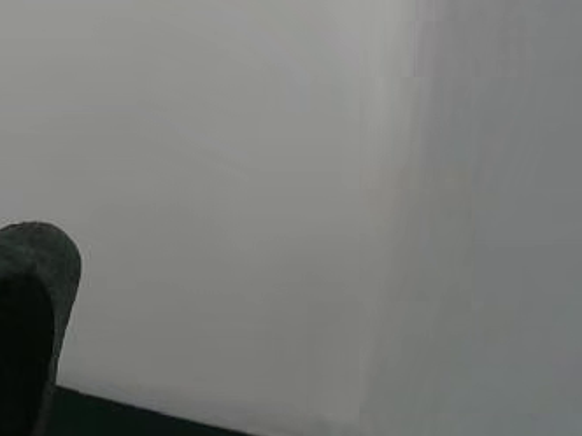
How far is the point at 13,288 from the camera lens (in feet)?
0.271

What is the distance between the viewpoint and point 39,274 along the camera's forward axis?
0.318 feet

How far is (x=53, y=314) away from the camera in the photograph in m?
0.094

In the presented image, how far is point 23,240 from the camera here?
0.106 metres
